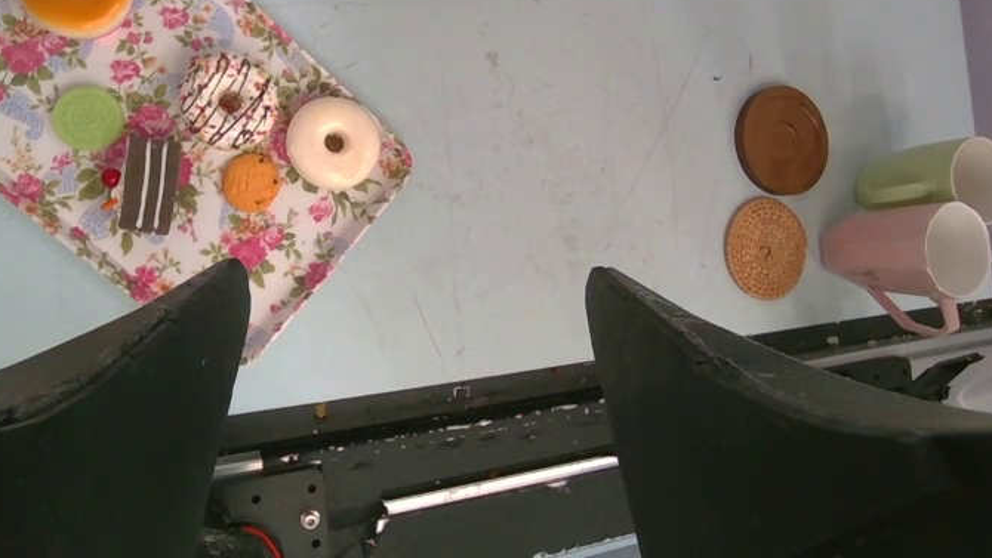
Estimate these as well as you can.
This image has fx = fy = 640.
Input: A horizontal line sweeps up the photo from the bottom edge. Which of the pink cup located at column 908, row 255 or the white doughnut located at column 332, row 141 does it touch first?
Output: the pink cup
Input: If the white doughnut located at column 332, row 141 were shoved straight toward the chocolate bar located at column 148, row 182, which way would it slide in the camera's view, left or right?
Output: left
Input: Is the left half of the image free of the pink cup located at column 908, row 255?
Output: yes
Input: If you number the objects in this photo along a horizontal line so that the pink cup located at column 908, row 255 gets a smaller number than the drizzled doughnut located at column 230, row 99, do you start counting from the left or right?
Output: right
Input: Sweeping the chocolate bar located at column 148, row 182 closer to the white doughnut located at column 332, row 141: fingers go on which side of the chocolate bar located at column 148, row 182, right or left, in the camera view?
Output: left
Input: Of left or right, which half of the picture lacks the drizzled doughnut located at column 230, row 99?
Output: right
